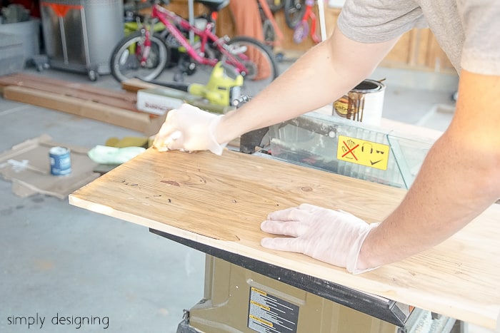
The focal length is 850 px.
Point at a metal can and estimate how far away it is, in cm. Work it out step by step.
Pixel: (362, 103)
Edge pixels: (334, 114), (384, 91)
Size in pixels = sqrt((384 - 334)^2 + (114 - 91)^2) = 55 px
True size ≈ 12.8 cm
Depth = focal length * true size / size in pixels = 850 * 12.8 / 55 = 197.8 cm
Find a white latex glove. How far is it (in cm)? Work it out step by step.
Pixel: (318, 234)
Edge pixels: (262, 222), (362, 242)
Size in pixels = sqrt((362 - 262)^2 + (242 - 222)^2) = 102 px
True size ≈ 18.4 cm
Depth = focal length * true size / size in pixels = 850 * 18.4 / 102 = 153.3 cm
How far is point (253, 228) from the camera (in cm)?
160.4
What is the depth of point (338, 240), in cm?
151.6
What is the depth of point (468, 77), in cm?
128.0
